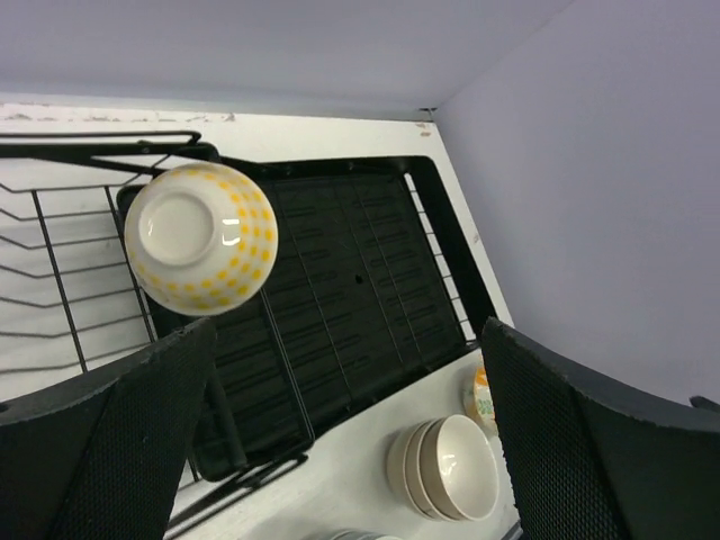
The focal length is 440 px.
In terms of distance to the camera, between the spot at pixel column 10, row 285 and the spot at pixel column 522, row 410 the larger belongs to the spot at pixel column 10, row 285.
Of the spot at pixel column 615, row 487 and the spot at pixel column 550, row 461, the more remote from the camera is the spot at pixel column 550, row 461.
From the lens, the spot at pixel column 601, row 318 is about 77.5 cm away.
